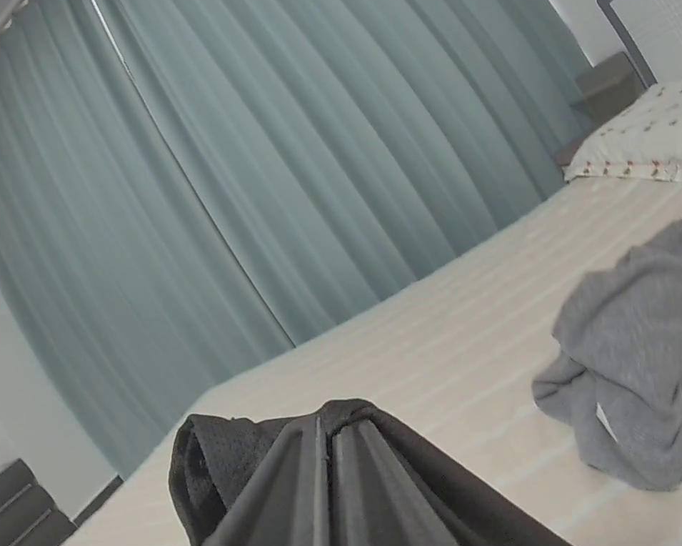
1. Depth of the surface at (225, 124) from the viewer?
About 1.44 m
2. Okay, how far behind the surface at (450, 342) does the surface at (393, 284) sit?
About 0.84 m
3. Would the surface at (377, 261) be more than 0.7 m from the camera in this shot? Return a boolean.
True
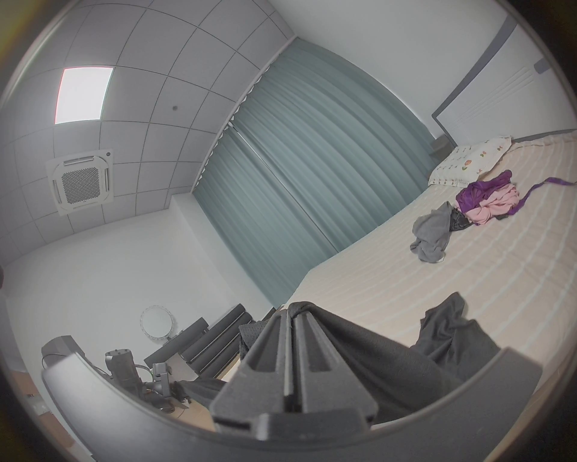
4. Depth of the surface at (191, 237) from the viewer?
About 2.52 m
5. Would the surface at (342, 140) be more than 3.4 m from the camera in this shot? Return a boolean.
False
